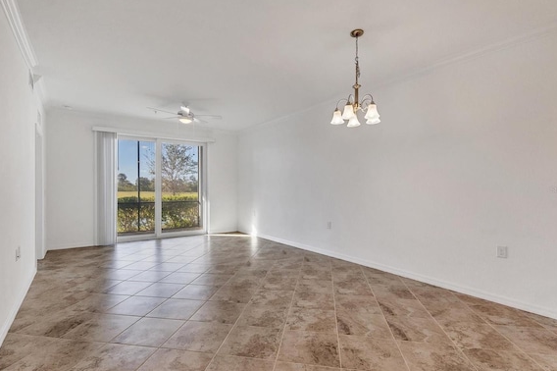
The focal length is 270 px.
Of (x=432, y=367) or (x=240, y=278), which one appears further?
(x=240, y=278)

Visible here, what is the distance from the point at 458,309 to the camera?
2.73m

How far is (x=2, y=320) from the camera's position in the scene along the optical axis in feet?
6.87

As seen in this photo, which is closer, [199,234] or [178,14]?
[178,14]

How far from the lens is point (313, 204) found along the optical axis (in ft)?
16.7

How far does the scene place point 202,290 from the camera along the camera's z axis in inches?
125

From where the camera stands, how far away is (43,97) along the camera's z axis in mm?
4385

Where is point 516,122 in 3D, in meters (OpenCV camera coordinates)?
(2.37, -0.63, 2.81)

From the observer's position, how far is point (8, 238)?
2279 mm

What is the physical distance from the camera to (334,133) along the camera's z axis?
15.3ft

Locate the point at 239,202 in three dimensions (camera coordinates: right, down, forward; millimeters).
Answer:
(-1057, 467, 7331)

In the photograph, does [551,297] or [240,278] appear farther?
[240,278]

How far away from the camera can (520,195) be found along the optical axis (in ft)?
9.13

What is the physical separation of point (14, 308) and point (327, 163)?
4341 millimetres

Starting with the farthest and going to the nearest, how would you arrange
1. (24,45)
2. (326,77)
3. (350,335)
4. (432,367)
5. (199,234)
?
(199,234) > (326,77) > (24,45) > (350,335) > (432,367)

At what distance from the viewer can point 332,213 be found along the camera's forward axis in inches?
186

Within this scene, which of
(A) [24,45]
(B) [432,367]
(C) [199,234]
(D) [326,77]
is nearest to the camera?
(B) [432,367]

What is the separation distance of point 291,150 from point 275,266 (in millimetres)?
2430

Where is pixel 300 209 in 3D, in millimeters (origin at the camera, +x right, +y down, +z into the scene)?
(424, 477, 5394)

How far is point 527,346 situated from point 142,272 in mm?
4193

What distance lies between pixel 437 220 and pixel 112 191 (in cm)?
583

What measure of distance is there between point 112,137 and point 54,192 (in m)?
1.48

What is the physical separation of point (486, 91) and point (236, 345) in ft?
11.5
